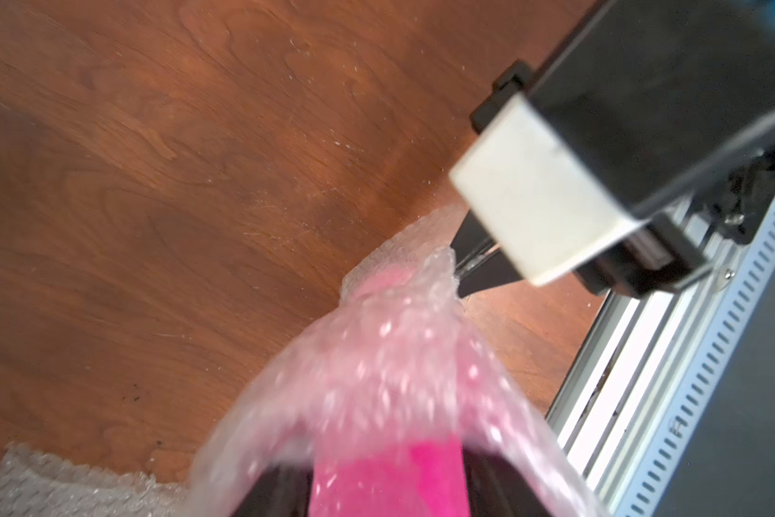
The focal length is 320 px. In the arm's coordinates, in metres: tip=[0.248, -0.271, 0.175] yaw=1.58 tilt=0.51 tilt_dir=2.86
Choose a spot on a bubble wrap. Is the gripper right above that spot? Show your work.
Bubble wrap: at (39, 486)
Where the gripper would land: (361, 317)
Error right in the picture ≈ -0.217 m
Error up in the picture ≈ -0.099 m
Picture right, in the arm's axes = (cos(yaw), sin(yaw)) = (cos(1.58), sin(1.58)) = (-0.009, 1.000)
Picture up, in the arm's axes = (-sin(yaw), cos(yaw)) = (-1.000, -0.009)
Move = error right · picture right + error up · picture up = -0.217 · (-0.009, 1.000) + (-0.099) · (-1.000, -0.009) = (0.101, -0.216) m
Goal = tip + move = (0.248, -0.271) + (0.101, -0.216) = (0.349, -0.487) m
Length of the move = √(0.101² + (-0.216)²) = 0.238 m
Lined up (within 0.02 m)? 0.238 ≥ 0.02, so no
